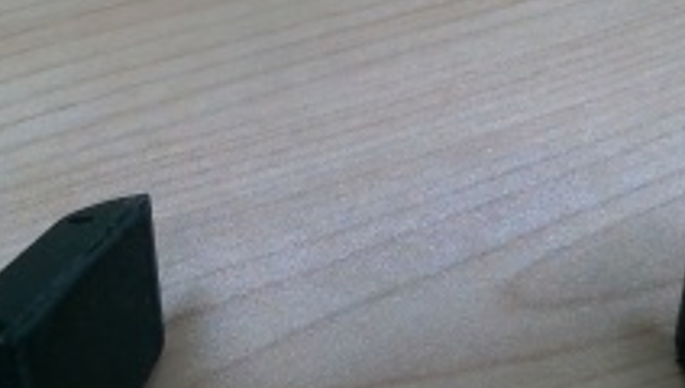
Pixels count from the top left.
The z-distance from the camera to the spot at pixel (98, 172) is 4.7 in.
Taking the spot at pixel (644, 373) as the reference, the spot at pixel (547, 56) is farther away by 1.1 in.
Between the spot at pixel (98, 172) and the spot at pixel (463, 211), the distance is 2.4 in.
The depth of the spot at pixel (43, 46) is 5.2 in.
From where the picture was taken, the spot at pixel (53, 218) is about 4.5 in away.
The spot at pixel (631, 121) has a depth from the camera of 4.8 in.
